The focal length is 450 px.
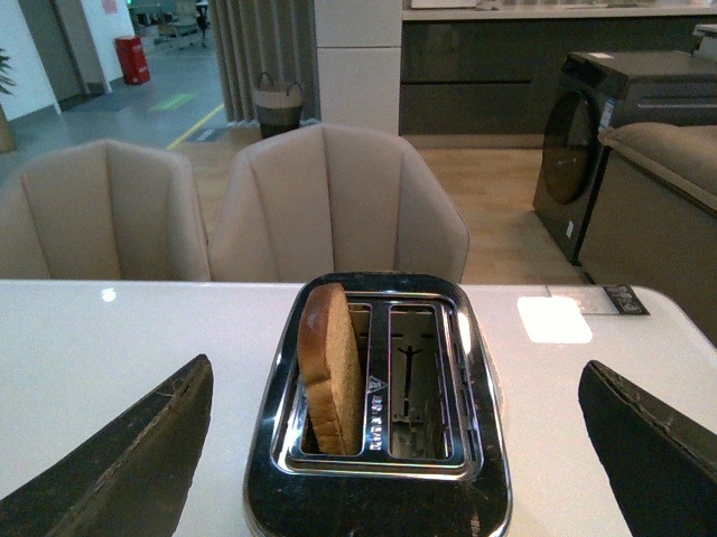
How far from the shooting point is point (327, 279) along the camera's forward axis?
40.5cm

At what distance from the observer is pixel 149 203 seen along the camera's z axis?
83.3cm

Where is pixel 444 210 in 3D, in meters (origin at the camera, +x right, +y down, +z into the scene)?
(0.167, -0.122, 0.871)

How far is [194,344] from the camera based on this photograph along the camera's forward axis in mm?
624

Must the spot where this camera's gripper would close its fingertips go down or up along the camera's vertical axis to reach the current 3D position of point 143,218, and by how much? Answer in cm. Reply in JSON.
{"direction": "up", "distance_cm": 12.7}

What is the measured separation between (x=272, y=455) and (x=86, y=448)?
0.648ft

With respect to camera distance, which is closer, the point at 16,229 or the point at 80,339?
the point at 80,339

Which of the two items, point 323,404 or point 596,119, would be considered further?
point 596,119

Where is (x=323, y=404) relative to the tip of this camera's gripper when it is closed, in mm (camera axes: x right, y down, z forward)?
(-30, 59, 177)

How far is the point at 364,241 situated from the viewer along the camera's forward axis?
36.76 inches

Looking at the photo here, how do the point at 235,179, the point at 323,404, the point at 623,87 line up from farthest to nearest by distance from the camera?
the point at 623,87
the point at 235,179
the point at 323,404

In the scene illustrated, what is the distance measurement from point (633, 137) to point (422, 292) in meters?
1.644

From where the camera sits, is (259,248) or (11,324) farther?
(259,248)

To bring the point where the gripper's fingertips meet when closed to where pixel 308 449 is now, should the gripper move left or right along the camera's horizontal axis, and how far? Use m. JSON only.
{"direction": "left", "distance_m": 0.038}

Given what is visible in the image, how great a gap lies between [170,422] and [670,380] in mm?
651

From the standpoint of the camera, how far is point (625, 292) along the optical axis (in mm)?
705

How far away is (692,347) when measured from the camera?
607 millimetres

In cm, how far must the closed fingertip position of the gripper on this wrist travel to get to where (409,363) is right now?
31.3

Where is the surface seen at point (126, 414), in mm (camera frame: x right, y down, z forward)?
(-41, 25, 78)

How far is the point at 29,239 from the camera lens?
0.861 m

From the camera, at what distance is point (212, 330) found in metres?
0.647

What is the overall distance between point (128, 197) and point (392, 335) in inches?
27.06

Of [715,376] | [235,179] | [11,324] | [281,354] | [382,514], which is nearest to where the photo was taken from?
[382,514]

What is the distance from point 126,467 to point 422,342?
335 millimetres

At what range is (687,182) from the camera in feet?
4.408

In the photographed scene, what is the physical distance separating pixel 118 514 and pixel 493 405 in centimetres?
25.4

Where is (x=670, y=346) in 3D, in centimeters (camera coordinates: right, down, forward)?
(42.9, 10.0, 60.7)
